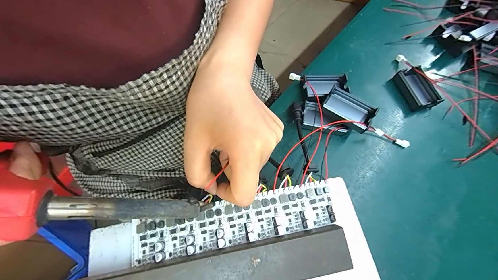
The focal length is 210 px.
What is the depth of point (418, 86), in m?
0.249
